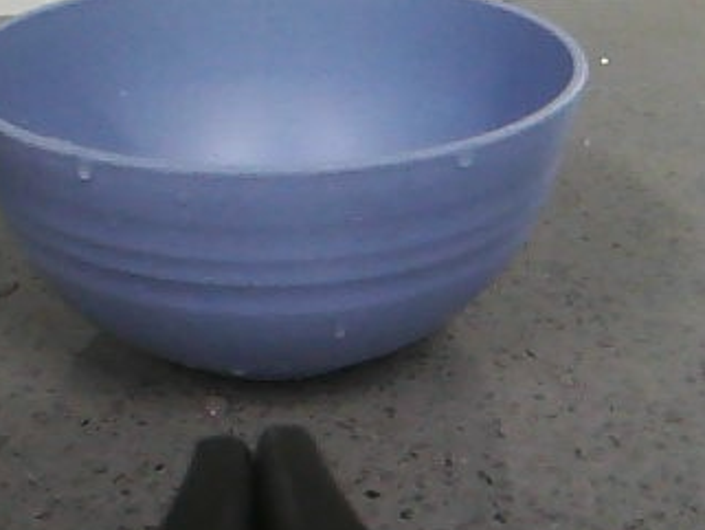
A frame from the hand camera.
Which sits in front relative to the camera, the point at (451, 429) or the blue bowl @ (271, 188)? The blue bowl @ (271, 188)
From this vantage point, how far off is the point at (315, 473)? 10.2 cm
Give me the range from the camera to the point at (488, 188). 21.4 cm
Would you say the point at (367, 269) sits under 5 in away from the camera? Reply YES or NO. NO
